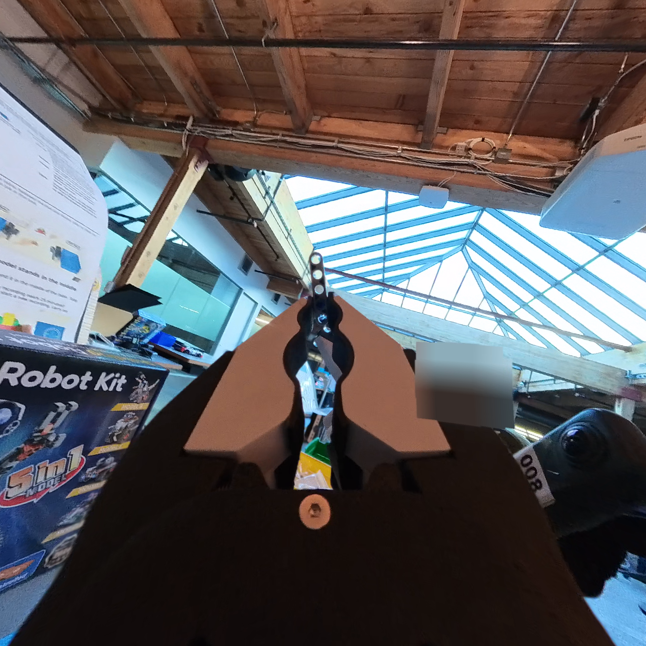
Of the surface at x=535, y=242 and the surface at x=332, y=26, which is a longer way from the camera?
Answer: surface at x=535, y=242
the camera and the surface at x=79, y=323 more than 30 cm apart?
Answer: yes
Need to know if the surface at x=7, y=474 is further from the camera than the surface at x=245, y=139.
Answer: no
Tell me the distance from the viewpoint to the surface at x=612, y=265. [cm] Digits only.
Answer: 393
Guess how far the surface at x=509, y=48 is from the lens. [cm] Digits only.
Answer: 148
